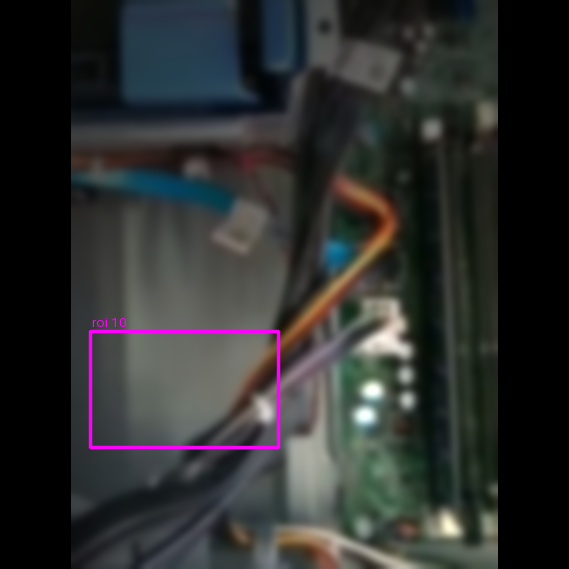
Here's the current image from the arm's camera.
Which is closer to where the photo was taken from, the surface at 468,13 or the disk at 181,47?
the disk at 181,47

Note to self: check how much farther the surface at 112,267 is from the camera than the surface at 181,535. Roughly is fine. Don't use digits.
three inches

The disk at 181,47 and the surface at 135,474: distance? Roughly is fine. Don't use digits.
nine inches

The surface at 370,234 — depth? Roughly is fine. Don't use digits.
twelve inches

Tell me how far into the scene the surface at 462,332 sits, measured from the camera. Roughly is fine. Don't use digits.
twelve inches

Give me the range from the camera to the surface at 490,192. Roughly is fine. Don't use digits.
twelve inches

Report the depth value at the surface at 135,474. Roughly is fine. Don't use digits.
thirteen inches

